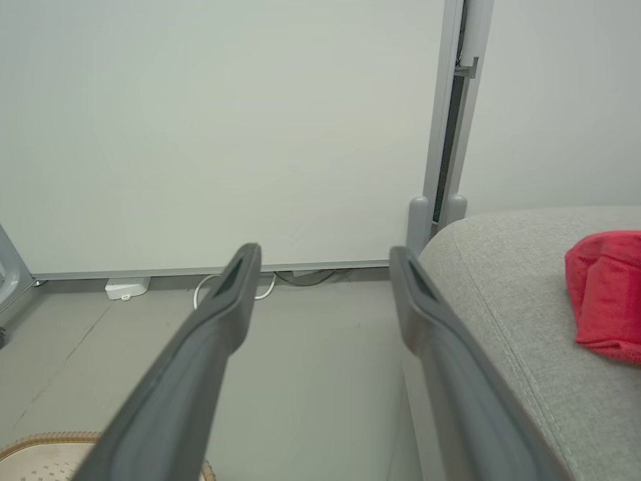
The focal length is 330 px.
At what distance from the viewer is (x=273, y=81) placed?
0.565m

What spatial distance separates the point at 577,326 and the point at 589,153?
0.583 meters

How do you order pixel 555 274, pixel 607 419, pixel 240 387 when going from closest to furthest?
1. pixel 607 419
2. pixel 555 274
3. pixel 240 387

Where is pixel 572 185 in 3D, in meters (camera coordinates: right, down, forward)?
(0.533, -0.117, 0.664)

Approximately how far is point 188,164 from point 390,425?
1.967 feet

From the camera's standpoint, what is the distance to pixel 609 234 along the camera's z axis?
20.9 centimetres

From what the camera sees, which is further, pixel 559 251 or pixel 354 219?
pixel 354 219

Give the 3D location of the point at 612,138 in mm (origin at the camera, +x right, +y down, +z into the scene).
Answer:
(576, -201, 607)

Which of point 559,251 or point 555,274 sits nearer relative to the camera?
point 555,274

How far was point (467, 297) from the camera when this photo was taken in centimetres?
30.5

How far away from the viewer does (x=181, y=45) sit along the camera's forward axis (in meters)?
0.535

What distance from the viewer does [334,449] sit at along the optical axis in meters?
0.503

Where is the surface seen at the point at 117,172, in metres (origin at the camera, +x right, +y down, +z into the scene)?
(-0.409, -0.136, 0.655)

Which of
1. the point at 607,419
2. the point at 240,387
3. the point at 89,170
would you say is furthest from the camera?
the point at 89,170

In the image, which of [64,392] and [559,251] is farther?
[64,392]

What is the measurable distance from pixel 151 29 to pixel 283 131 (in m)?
0.265

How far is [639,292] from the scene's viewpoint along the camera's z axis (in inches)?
7.51

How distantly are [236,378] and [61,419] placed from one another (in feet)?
0.996

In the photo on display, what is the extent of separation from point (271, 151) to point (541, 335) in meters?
0.533

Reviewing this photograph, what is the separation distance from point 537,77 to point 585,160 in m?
0.217

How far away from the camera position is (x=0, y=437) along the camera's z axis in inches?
20.96

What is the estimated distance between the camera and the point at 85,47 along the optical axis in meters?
0.534

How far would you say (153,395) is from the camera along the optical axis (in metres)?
0.060
